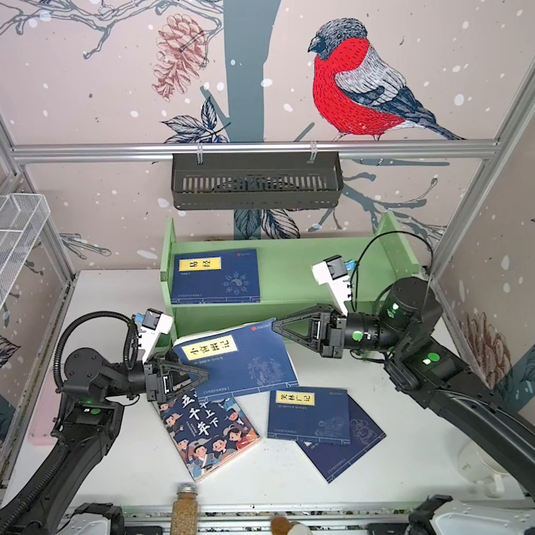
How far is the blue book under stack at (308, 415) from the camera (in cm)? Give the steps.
Physical size ≈ 18.9 cm
Edge pixels: (267, 415), (348, 415)
Apparent size = 348 - 267 = 81 px
Focal length ≈ 380 px
Distance = focal length * physical size / apparent size = 380 * 18.9 / 81 = 88.7 cm
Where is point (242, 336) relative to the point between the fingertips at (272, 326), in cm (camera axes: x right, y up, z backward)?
-4.7, -1.8, -2.0
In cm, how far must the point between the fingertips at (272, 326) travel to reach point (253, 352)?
5.5
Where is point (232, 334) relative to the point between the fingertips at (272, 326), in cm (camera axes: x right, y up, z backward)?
-6.3, -1.6, -2.0
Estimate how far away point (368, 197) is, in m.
1.078
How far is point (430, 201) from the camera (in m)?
1.072
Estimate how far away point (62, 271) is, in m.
1.222
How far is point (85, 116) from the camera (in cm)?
89.6
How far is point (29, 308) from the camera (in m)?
1.075
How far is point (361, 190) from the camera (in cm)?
105.4
